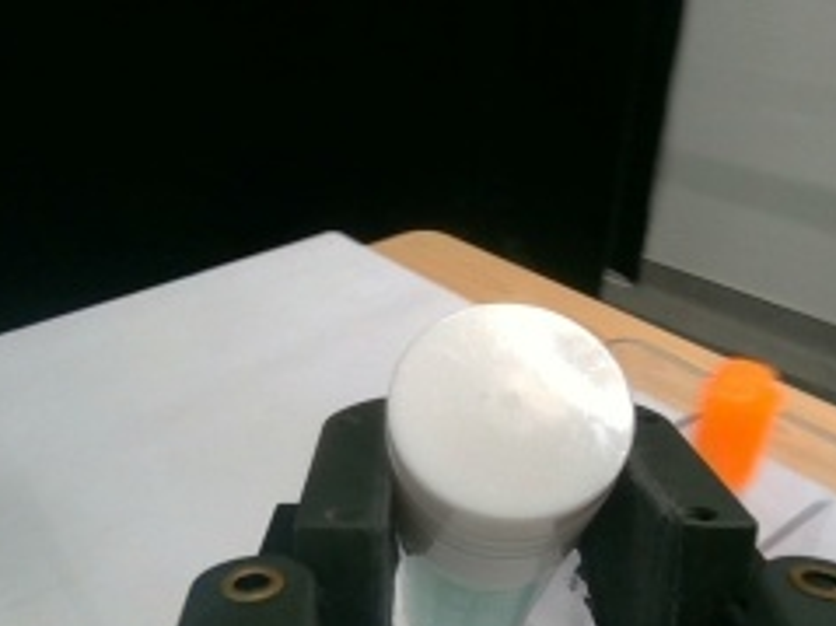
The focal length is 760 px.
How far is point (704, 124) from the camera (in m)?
1.66
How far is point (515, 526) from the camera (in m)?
0.08
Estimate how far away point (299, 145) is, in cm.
116.4
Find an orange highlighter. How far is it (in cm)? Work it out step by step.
Location: (739, 393)
Endpoints: (700, 409), (769, 434)
Size in the image = sqrt((769 - 700)**2 + (434 - 409)**2) = 73 px
True size ~ 2.2 cm
Distance = focal length * true size / size in the image = 760 * 2.2 / 73 = 22.9 cm
